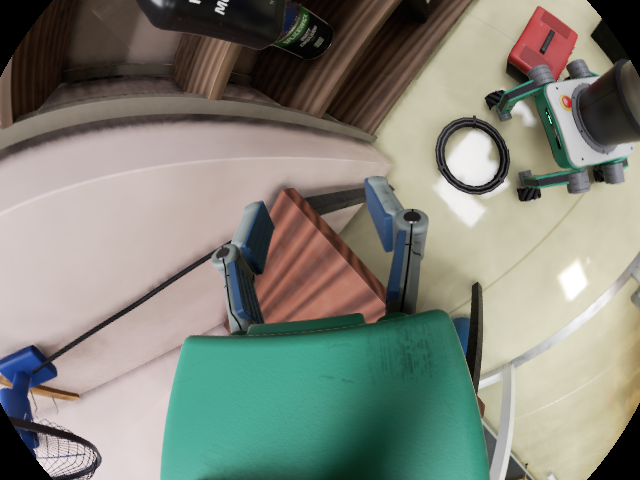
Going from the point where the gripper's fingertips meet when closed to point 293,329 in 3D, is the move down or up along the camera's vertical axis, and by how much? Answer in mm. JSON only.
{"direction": "down", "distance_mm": 39}

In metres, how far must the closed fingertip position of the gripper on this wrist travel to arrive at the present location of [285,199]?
0.349

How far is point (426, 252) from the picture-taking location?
0.969m

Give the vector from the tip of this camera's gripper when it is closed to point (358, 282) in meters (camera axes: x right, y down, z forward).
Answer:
(0.075, 0.097, 0.277)

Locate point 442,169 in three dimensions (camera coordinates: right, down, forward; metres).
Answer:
(0.503, -0.289, 0.757)

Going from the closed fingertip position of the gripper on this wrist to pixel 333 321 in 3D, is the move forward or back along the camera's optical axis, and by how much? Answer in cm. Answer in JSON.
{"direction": "back", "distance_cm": 7.5}

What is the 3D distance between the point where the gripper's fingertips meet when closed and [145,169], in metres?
0.259

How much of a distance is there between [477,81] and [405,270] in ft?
3.537

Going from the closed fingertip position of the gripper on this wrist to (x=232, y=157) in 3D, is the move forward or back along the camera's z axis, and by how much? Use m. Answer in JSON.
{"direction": "forward", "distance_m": 0.197}

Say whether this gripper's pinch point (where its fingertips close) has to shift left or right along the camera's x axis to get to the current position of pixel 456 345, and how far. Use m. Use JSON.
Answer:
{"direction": "right", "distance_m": 0.030}

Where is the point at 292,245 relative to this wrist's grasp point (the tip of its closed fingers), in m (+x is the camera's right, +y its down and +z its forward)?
(-0.060, 0.029, 0.360)

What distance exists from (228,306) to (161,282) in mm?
476

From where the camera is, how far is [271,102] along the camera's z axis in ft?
2.286

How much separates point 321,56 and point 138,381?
1458 millimetres

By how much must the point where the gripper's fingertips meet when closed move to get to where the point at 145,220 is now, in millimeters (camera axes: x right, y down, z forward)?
(-279, -15, 142)

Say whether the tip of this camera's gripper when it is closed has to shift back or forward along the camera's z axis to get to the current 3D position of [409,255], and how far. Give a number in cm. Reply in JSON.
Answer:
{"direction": "back", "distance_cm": 5.3}

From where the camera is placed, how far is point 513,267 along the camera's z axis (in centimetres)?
70.3

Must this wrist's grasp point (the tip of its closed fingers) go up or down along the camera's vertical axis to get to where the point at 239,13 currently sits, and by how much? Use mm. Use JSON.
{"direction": "up", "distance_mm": 234}

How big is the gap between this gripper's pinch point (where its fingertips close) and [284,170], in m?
0.356

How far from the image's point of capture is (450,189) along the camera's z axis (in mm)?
821
